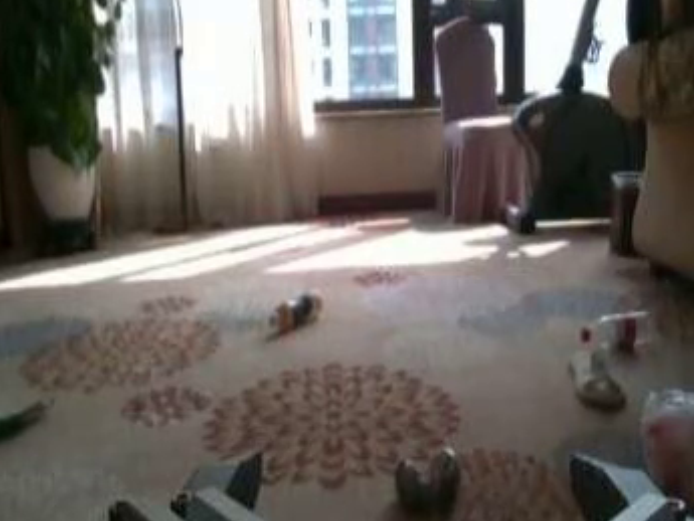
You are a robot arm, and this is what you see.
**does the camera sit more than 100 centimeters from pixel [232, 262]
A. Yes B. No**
A.

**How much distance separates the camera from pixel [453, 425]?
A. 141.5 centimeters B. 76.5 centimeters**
A.

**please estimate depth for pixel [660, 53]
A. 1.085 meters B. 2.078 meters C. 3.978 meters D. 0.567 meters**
B.

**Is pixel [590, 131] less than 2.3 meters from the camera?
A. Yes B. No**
B.

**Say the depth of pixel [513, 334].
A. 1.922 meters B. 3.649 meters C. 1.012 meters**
A.

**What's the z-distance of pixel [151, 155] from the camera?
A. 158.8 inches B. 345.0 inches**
A.

